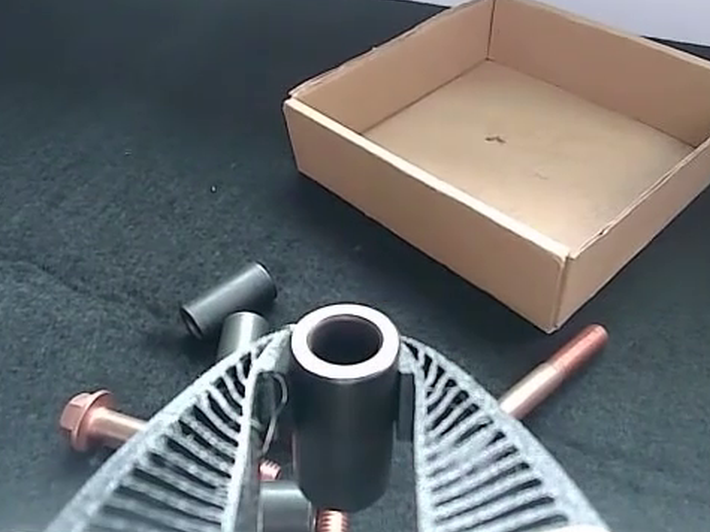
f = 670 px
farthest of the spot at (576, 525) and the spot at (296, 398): spot at (296, 398)
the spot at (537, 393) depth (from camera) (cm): 22.9
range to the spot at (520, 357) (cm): 24.9
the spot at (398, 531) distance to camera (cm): 20.7
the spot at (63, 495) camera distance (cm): 22.4
